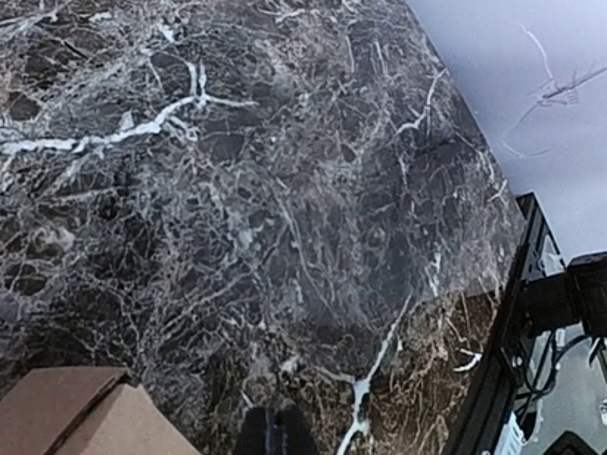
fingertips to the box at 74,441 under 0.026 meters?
No

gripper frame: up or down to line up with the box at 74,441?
Down

